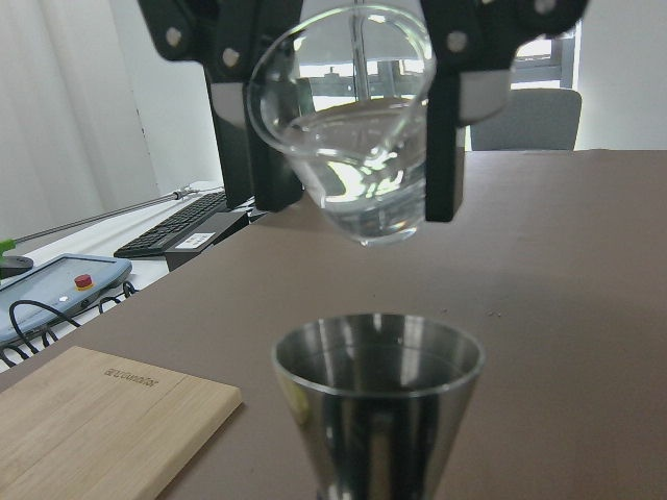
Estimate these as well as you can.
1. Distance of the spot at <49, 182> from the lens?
approximately 2.47 m
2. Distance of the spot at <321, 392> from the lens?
approximately 0.18 m
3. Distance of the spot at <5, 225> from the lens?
approximately 2.38 m
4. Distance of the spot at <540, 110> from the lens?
approximately 2.00 m
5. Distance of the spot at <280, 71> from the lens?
approximately 0.17 m
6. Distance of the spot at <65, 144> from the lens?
approximately 2.34 m
